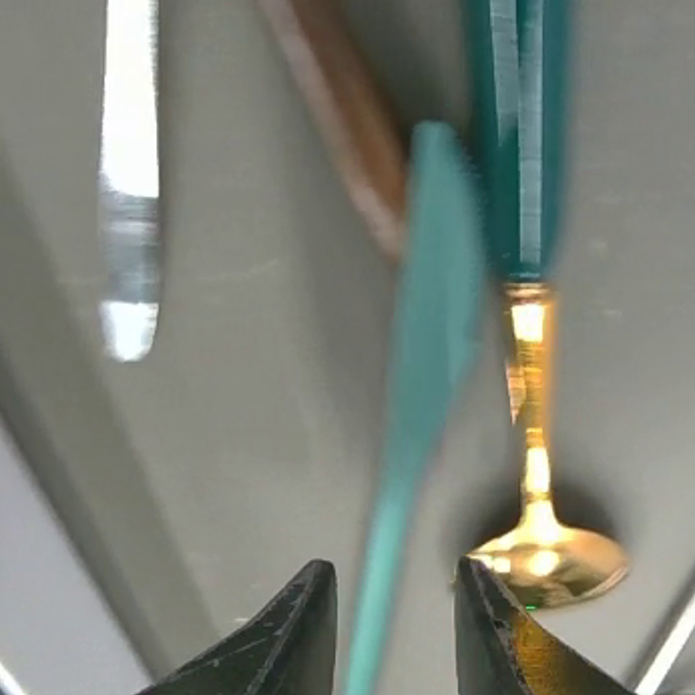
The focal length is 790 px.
How far sideways must you move the gripper to be aligned with the teal-handled utensil @ (x=442, y=270)?

right by 0.008 metres

Left or right: where is the silver blade @ (x=129, y=97) relative to the jaws?

left

Say how far the tool tip is from the gold spoon @ (x=555, y=565).

about 0.043 metres

I'd like the distance from the camera to the silver blade @ (x=129, y=97).

about 0.115 metres

What is the depth gap between the gripper fingertips and the teal-handled utensil @ (x=442, y=270), along the approach direction only?

about 0.023 metres

